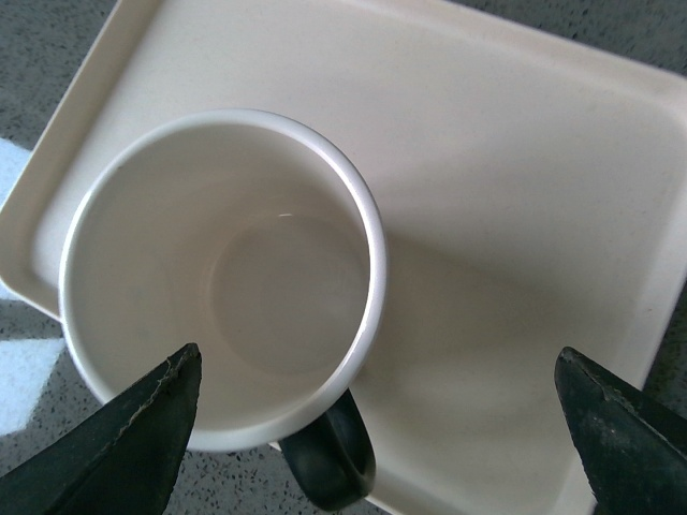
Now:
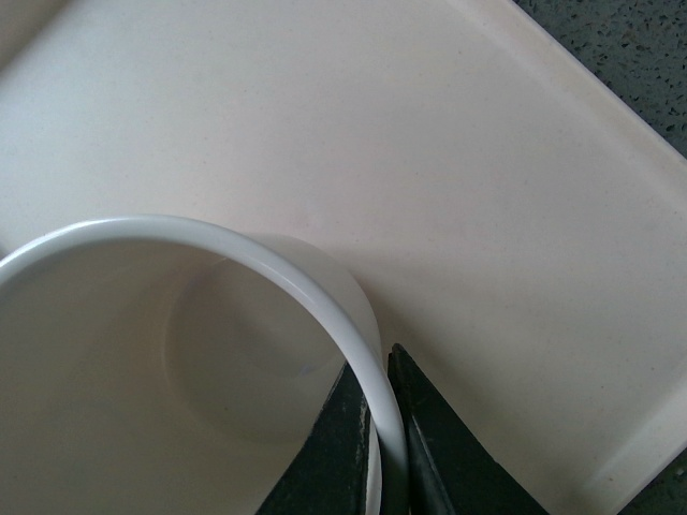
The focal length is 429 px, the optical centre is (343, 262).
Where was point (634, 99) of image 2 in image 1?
[538, 26]
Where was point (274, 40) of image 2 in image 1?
[257, 84]
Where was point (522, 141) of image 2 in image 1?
[467, 84]
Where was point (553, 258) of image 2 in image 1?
[527, 158]
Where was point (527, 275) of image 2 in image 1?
[513, 178]
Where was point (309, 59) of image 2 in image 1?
[288, 87]
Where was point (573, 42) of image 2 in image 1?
[476, 5]
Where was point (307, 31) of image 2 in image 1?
[279, 69]
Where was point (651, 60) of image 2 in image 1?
out of view
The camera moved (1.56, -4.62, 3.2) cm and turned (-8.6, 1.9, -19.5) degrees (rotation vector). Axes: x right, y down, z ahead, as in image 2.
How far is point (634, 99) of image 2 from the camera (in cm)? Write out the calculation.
Same point in image 1: (538, 26)
Lens distortion: small
With the camera's turn undone = (538, 26) rotated by (8.6, -1.9, 19.5) degrees = (620, 26)
Shift in y = 26 - 99 = -73 px
Pixels from centre = 26 - 262 = -236 px
Depth = (focal length * move down - pixels from centre * move ahead) / shift = (429 * (-4.62) - (-236) * 3.2) / (-73) = (-1981.98 - (-755.2)) / (-73) = -1226.78 / (-73) = 16.8 cm
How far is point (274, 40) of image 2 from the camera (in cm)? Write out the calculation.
Same point in image 1: (257, 84)
Lens distortion: small
With the camera's turn undone = (257, 84) rotated by (8.6, -1.9, 19.5) degrees = (316, -21)
Shift in y = -21 - 40 = -61 px
Pixels from centre = -21 - 262 = -283 px
Depth = (focal length * move down - pixels from centre * move ahead) / shift = (429 * (-4.62) - (-283) * 3.2) / (-61) = (-1981.98 - (-905.6)) / (-61) = -1076.38 / (-61) = 17.6 cm
